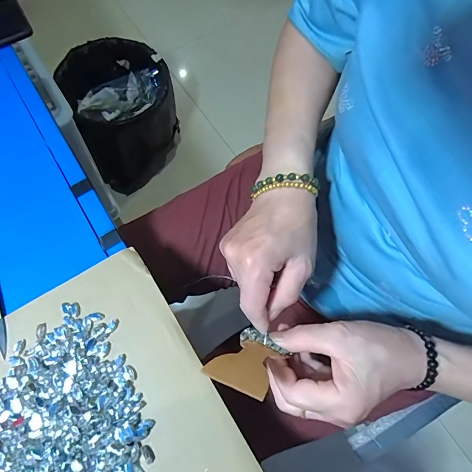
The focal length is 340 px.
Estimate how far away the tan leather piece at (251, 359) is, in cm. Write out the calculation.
Edges: (203, 365), (264, 400)
True size ≈ 5.3 cm
Size in the image = √((264 - 203)² + (400 - 365)²) = 70 px
Distance = focal length × true size / size in the image = 340 × 5.3 / 70 = 25.7 cm
